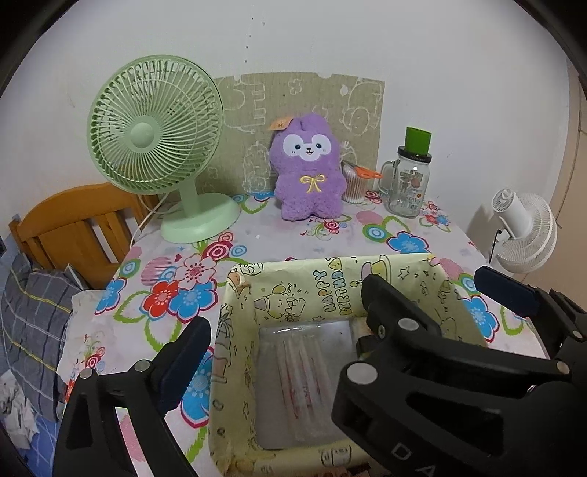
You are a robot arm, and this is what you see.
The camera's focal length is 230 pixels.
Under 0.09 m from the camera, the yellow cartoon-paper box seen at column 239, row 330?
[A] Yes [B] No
[B] No
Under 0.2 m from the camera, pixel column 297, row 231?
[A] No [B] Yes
[A] No
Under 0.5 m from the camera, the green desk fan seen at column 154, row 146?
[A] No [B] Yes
[B] Yes
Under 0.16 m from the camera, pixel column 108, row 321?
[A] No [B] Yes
[A] No
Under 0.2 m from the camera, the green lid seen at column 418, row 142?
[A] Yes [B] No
[B] No
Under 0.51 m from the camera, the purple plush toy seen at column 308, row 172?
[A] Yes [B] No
[A] Yes
